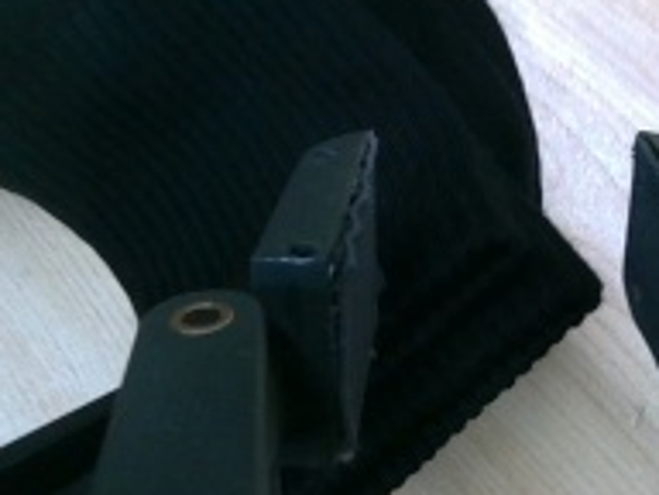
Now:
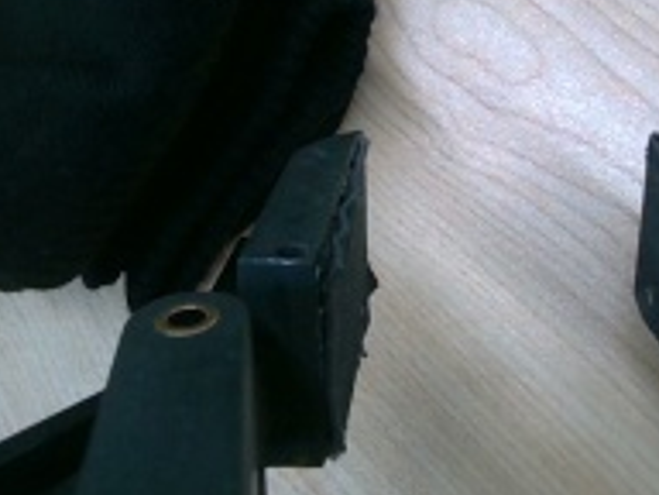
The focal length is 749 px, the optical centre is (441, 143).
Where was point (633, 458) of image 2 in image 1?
out of view
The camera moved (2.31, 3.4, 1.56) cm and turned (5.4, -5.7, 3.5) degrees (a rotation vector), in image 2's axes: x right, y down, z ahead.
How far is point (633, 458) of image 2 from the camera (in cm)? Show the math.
Match in image 1: out of view, so can't triangulate
Depth by eye ≈ 11.6 cm
